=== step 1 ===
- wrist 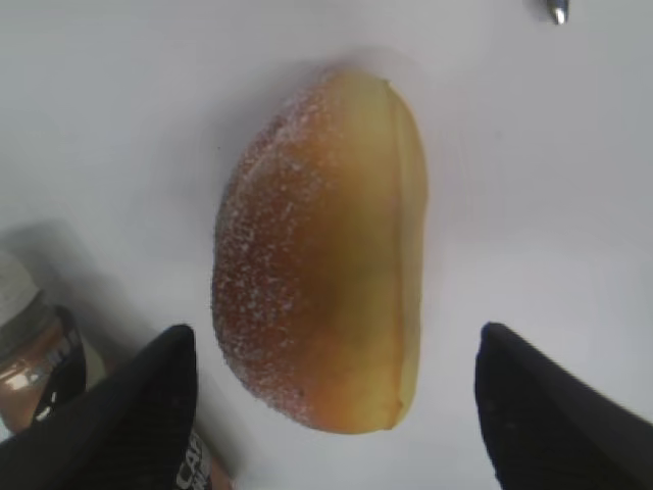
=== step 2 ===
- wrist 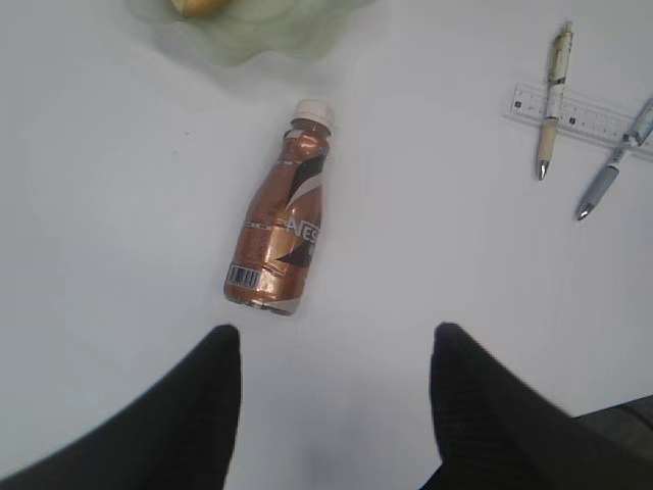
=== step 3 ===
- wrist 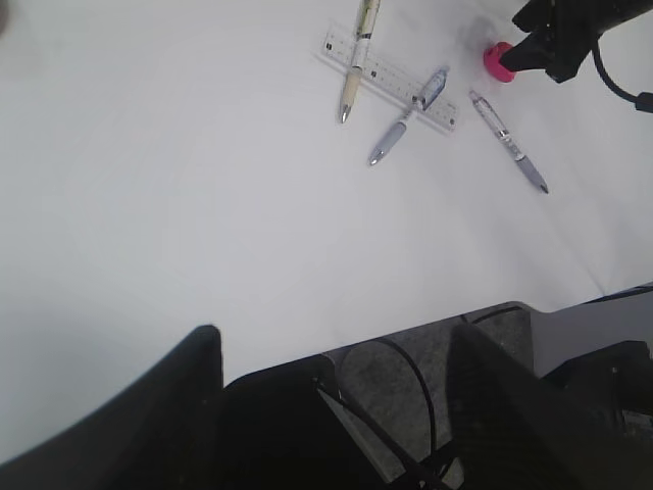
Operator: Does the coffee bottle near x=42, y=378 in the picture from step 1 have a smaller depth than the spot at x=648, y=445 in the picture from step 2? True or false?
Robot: True
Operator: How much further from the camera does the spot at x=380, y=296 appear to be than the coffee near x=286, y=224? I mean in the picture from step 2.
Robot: 2.3 inches
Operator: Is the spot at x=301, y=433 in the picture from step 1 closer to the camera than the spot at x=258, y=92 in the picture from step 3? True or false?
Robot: True
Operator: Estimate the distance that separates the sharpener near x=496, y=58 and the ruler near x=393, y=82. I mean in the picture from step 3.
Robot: 5.6 inches
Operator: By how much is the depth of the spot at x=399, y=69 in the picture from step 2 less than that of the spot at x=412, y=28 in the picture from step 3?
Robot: 3.5 inches
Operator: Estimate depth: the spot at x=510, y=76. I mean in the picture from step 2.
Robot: 17.7 inches
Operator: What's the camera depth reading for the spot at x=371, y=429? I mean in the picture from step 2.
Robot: 15.7 inches
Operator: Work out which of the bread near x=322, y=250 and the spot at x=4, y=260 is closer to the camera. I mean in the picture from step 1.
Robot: The bread near x=322, y=250
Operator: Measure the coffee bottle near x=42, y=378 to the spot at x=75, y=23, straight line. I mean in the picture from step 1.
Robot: 4.6 inches
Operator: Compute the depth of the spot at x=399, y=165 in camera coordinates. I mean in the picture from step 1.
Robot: 5.0 inches
